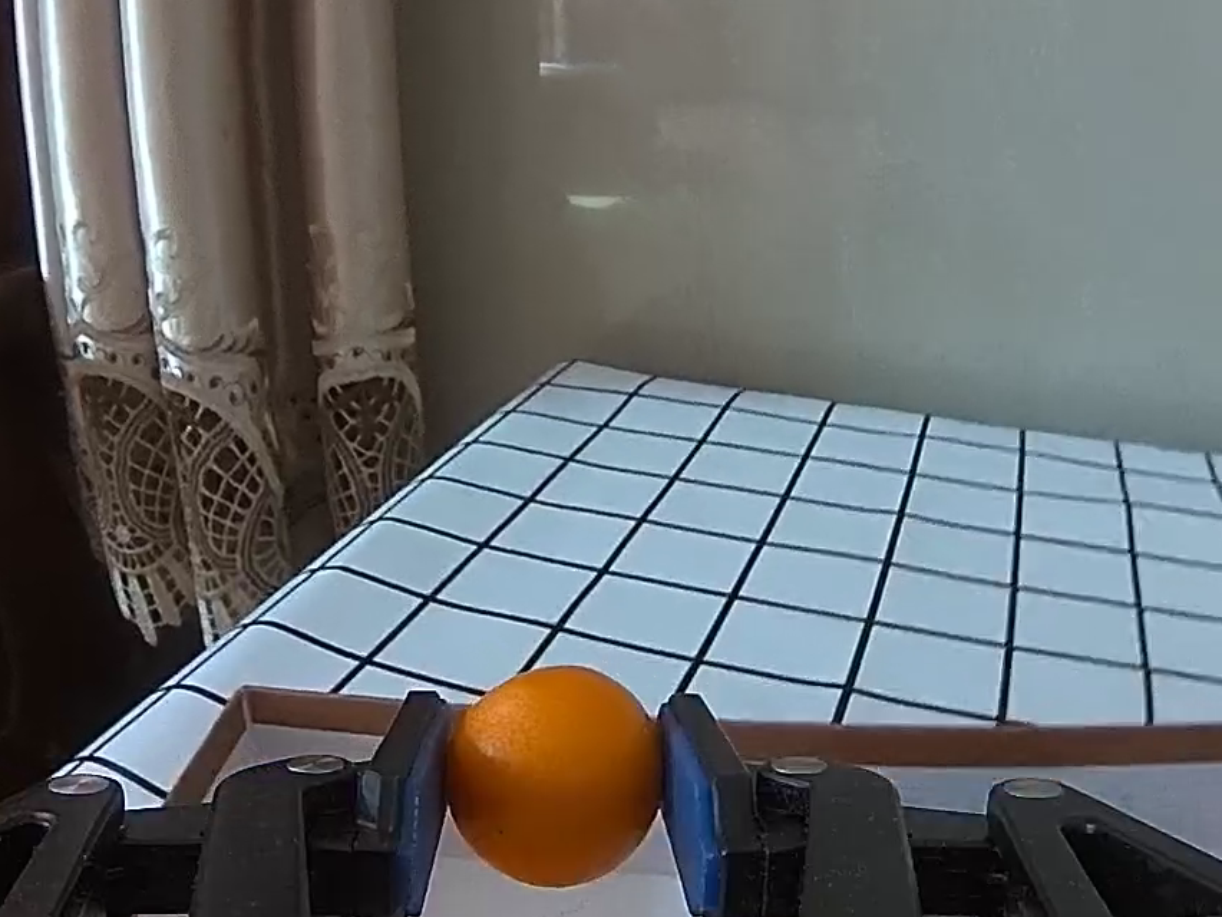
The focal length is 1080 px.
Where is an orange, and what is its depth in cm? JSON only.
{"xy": [552, 777], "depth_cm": 13.0}
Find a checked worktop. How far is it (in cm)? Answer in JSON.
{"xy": [844, 558], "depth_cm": 37.9}
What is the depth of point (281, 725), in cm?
23.6
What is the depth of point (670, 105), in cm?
52.6
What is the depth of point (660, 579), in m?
0.371
